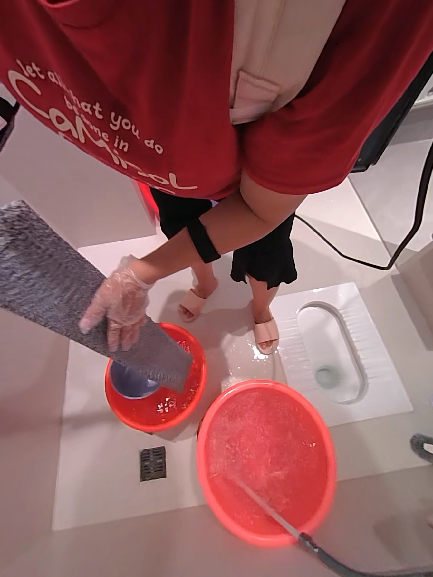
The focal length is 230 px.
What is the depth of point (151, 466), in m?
0.90
